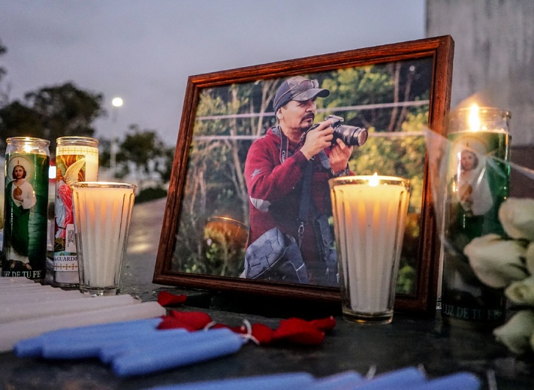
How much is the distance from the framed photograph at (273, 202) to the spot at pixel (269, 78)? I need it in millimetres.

About 140 millimeters apart.

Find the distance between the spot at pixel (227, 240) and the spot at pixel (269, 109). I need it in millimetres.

Straight line: 146 millimeters.

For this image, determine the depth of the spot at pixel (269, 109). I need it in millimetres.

About 816 millimeters from the camera.

